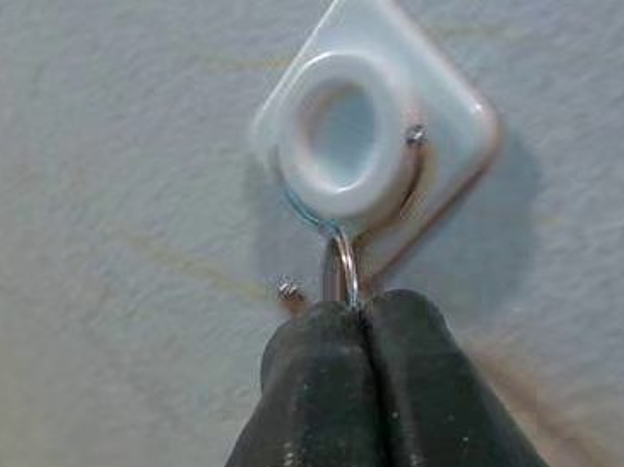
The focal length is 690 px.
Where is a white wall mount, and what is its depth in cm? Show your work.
Pixel: (370, 79)
Endpoints: (292, 201), (442, 55)
Span in pixels = sqrt((442 - 292)^2 + (201 - 55)^2) = 209 px
Actual span: about 4.0 cm
Distance = focal length * actual span / span in pixels = 690 * 4.0 / 209 = 13.2 cm
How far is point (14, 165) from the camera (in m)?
0.23
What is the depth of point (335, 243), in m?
0.14
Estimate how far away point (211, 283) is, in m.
0.18
